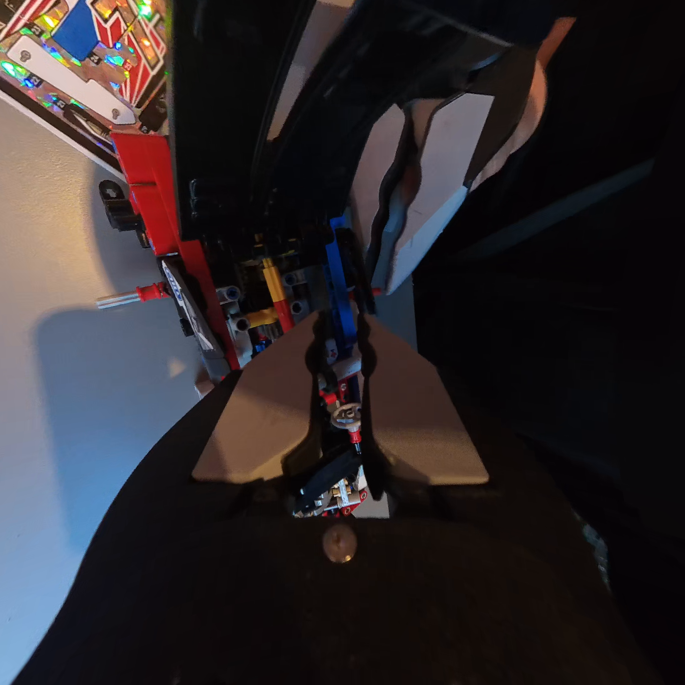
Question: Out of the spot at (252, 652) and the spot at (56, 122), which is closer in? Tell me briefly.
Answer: The closer one is the spot at (252, 652).

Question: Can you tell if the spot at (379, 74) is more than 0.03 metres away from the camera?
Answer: yes

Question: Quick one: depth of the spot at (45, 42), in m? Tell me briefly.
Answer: It's roughly 0.112 metres from the lens.

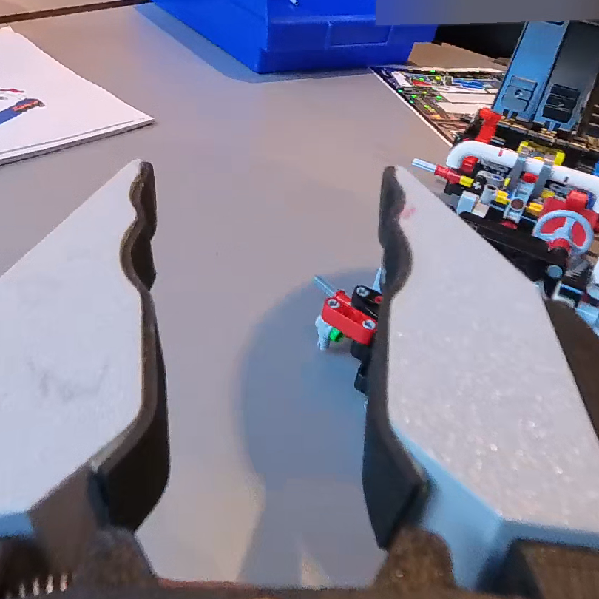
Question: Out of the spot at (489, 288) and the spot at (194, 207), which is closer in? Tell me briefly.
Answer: The closer one is the spot at (489, 288).

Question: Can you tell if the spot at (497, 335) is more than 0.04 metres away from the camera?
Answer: yes

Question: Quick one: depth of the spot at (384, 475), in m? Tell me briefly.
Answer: It's roughly 0.077 metres from the lens.

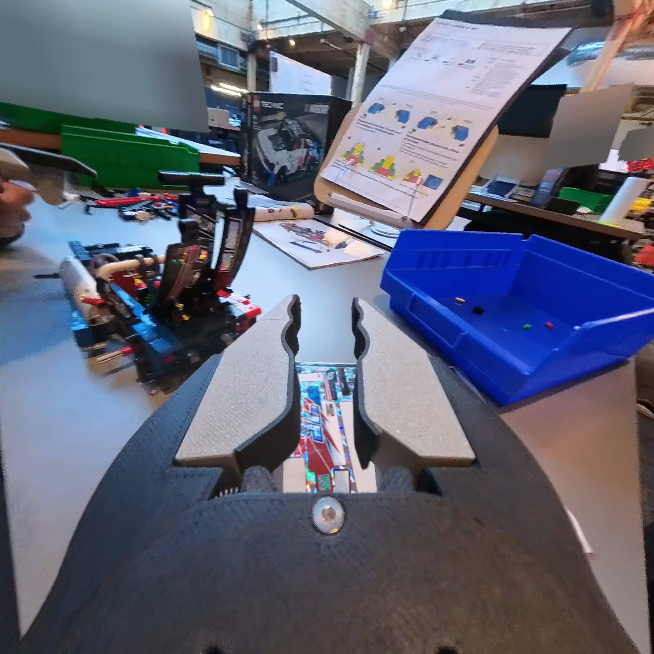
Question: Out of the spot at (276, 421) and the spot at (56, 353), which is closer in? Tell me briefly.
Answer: The closer one is the spot at (276, 421).

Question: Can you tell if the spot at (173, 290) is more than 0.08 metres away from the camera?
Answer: yes

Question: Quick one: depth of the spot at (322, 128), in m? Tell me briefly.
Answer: It's roughly 0.680 metres from the lens.

